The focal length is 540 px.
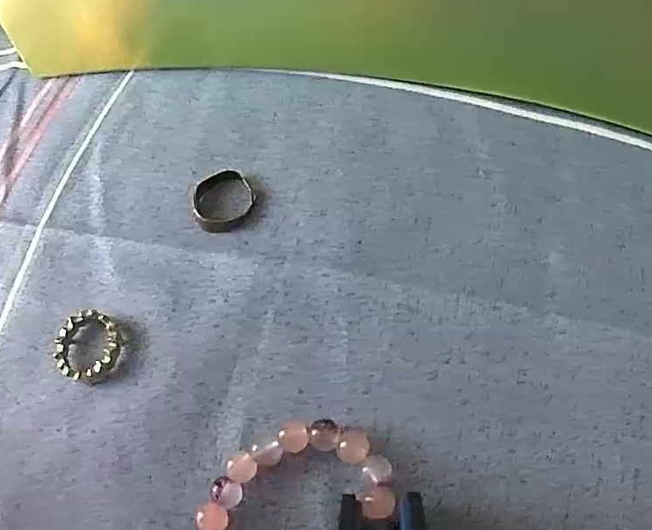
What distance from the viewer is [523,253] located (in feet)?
0.496

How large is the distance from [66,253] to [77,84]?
92 millimetres

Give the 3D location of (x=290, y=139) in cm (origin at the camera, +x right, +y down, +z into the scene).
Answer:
(-1.2, -4.3, 18.0)

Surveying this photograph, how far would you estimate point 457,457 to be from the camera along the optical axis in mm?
125

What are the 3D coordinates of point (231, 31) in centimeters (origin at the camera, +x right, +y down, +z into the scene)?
(-3.5, -8.6, 18.3)

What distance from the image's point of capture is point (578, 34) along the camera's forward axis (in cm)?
14.6

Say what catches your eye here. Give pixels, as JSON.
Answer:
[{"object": "pink bead bracelet", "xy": [287, 515]}, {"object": "small sparkling ring", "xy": [91, 347]}, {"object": "dark plain ring", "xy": [223, 200]}]

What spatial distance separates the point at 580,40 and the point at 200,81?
0.136 m

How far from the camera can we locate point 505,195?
162 mm

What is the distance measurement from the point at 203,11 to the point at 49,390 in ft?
0.441

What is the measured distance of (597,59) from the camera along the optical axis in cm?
15.2

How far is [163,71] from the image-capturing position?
0.682 ft

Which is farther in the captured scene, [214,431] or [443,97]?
[443,97]

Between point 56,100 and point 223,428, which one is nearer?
point 223,428

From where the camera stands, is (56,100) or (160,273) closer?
(160,273)

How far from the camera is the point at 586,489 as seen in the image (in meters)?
0.117

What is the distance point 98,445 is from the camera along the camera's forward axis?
0.445ft

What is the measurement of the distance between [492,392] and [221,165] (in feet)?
0.367
